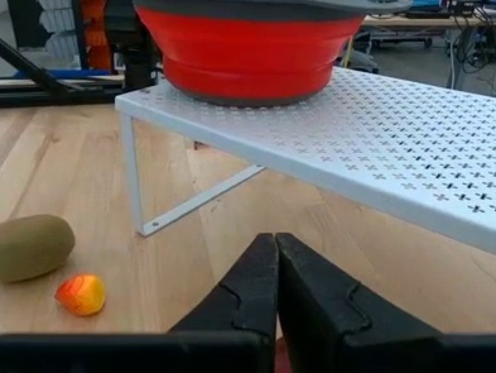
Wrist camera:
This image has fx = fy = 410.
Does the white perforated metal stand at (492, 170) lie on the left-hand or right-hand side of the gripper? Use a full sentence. From the hand's current position, the white perforated metal stand at (492, 170) is to the right.
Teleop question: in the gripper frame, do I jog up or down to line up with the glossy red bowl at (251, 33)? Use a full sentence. In the end effector's frame, the vertical direction toward the glossy red bowl at (251, 33) is up.
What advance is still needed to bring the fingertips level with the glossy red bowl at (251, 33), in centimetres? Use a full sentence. Ignoring sideways offset, the glossy red bowl at (251, 33) is ahead of the fingertips along the gripper's pointing direction by 16.5 cm.
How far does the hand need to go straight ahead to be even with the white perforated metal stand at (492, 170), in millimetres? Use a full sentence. The axial distance from the jaws to the white perforated metal stand at (492, 170) is 115 mm.
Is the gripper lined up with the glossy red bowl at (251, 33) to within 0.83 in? no
